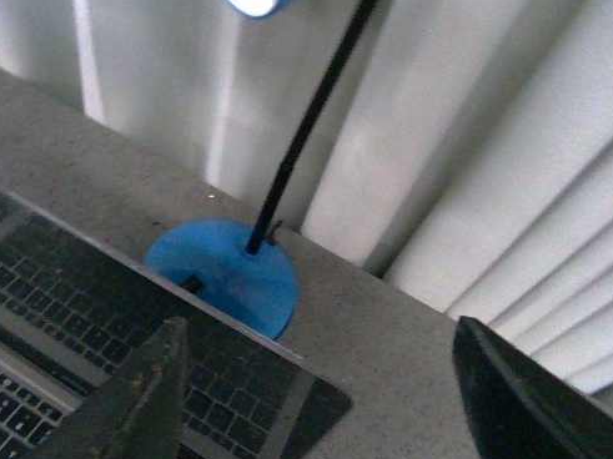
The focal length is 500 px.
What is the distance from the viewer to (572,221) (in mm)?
357

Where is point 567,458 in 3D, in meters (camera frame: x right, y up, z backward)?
(0.037, -0.033, -0.073)

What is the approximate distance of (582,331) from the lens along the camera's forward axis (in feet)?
1.43

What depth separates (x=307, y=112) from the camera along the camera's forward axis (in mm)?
323

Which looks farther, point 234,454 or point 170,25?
point 170,25

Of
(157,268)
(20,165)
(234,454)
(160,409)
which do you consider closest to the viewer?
(160,409)

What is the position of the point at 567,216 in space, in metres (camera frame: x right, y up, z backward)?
(0.181, 0.009, -0.357)

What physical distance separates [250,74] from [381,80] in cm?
11.2

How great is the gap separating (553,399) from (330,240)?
422 millimetres

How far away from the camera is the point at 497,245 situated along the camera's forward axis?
15.87 inches

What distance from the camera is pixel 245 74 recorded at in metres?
0.41

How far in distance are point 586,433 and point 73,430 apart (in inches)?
2.79

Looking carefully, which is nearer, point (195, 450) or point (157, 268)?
point (195, 450)

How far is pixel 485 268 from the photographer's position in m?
0.43

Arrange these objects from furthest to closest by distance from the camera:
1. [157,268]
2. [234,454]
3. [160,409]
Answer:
[157,268], [234,454], [160,409]

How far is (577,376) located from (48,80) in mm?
640

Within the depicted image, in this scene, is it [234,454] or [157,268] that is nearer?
[234,454]

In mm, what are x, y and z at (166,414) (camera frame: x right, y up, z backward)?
(-25, -33, -88)

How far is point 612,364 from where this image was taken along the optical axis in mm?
446

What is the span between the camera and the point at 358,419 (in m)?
0.41

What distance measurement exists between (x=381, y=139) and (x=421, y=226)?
11.7 centimetres

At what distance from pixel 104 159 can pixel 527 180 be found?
15.67 inches

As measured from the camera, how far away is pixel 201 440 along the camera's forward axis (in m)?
0.36
